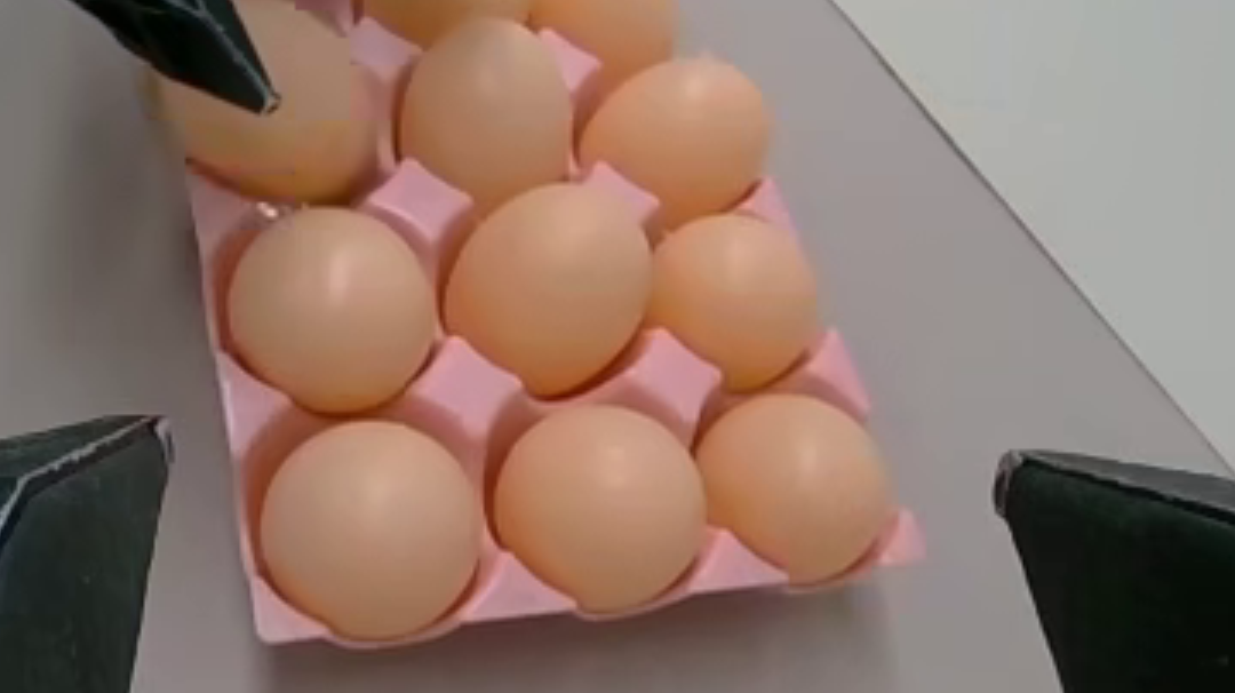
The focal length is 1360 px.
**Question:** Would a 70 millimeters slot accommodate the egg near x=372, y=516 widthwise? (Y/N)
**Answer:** Y.

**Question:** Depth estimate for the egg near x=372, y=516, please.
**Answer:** 0.228 meters.

